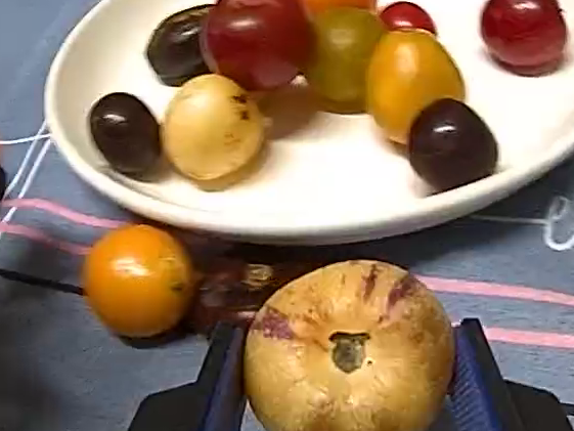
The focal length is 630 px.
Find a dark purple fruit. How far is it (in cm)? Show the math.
Position in the image: (449, 141)
Endpoints: (410, 163), (486, 125)
Size in pixels = √((486 − 410)² + (163 − 125)²) = 85 px
Real size ≈ 2.7 cm
Distance from the camera = focal length × real size / size in pixels = 630 × 2.7 / 85 = 20.0 cm
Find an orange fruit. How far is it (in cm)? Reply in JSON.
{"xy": [136, 270], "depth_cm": 17.7}
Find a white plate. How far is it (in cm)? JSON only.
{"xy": [329, 182], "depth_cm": 22.9}
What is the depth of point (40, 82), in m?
0.311
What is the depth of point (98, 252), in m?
0.183
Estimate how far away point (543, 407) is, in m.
0.091
